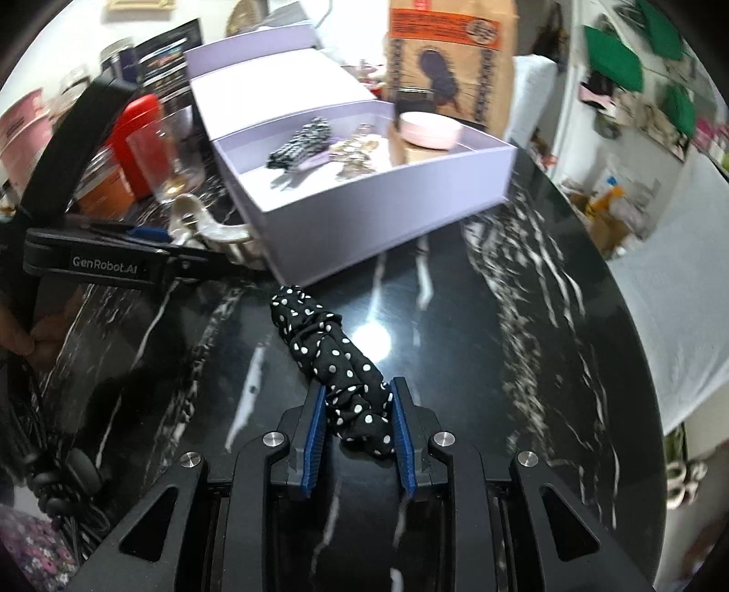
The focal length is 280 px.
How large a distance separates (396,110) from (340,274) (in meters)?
0.175

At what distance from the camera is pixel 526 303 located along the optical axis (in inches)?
6.21

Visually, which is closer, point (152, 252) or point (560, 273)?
point (152, 252)

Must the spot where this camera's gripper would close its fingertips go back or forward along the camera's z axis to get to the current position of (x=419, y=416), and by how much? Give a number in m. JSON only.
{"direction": "back", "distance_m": 0.036}

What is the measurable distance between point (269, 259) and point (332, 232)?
4.7cm

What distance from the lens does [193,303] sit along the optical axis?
17.2cm

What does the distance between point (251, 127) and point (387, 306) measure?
0.267 m

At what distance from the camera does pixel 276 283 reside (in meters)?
0.177

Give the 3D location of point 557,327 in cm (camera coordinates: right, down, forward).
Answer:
(12.5, 1.1, 14.5)

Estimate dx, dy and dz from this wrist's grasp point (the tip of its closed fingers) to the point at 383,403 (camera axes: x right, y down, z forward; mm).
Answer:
(9, 1, -18)

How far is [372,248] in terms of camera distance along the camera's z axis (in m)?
0.182

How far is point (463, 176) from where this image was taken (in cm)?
18.0

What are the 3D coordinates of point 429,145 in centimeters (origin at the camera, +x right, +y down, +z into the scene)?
(5.5, -13.0, 18.9)

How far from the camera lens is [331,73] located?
0.307m

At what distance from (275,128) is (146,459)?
0.342 meters

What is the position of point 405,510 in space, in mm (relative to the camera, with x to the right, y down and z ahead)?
(20, 84, 95)

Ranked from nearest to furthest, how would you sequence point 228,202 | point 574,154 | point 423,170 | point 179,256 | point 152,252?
point 152,252 < point 179,256 < point 423,170 < point 228,202 < point 574,154

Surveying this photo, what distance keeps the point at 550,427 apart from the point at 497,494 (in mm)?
73

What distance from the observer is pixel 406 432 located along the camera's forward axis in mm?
84

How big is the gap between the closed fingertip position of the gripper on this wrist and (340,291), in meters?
0.065

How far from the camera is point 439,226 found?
0.205 meters

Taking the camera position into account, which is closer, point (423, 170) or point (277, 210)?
point (277, 210)

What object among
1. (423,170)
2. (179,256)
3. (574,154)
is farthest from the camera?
(574,154)

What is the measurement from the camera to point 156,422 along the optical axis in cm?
11.9

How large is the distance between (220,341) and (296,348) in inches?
2.36

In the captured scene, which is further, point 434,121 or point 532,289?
point 434,121

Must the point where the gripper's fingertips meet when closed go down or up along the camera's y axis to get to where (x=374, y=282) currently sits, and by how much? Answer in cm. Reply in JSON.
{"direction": "up", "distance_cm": 5.4}
